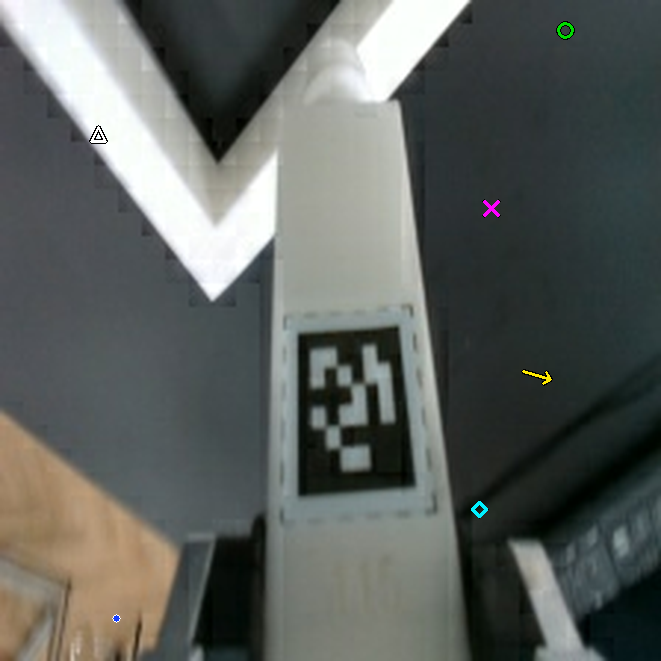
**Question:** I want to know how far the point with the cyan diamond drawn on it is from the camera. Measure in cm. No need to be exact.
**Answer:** roughly 43 cm

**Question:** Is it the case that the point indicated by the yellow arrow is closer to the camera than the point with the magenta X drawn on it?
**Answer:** no

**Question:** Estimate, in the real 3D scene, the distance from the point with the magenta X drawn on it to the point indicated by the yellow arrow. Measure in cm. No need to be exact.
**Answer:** roughly 12 cm

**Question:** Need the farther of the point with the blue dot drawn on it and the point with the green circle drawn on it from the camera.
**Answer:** the point with the blue dot drawn on it

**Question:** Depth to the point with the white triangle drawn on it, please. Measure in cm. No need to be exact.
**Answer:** roughly 19 cm

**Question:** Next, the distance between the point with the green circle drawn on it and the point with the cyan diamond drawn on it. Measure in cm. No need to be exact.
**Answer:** roughly 26 cm

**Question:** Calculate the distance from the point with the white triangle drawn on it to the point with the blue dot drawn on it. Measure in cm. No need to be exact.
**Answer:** roughly 177 cm

